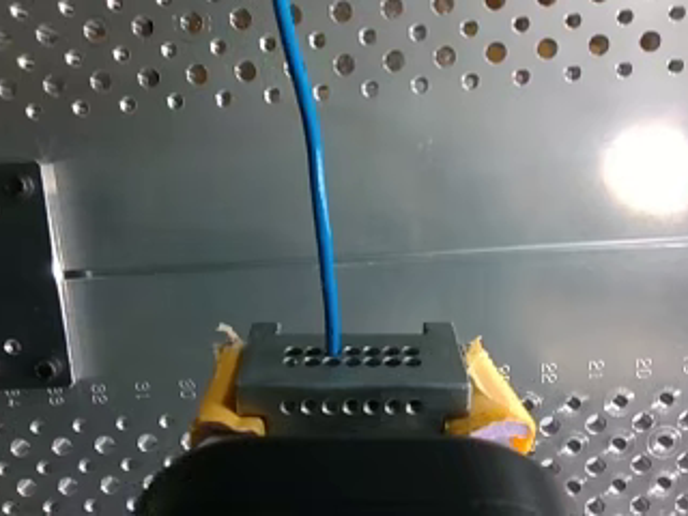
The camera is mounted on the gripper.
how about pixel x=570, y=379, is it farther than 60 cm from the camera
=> Nope.
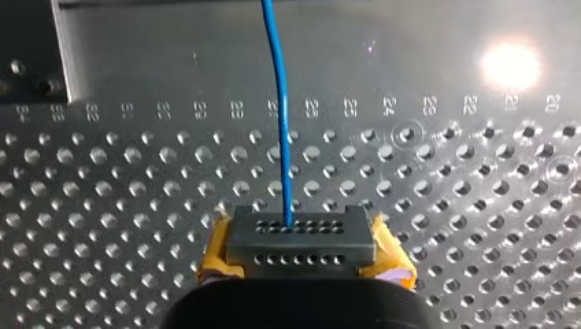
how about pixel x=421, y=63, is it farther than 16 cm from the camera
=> Yep.
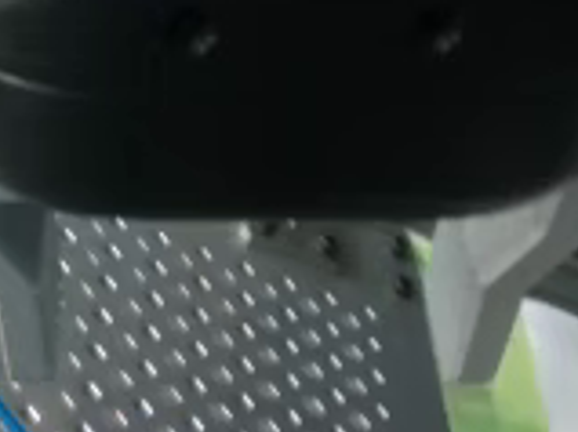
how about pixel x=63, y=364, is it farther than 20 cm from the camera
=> Yep.
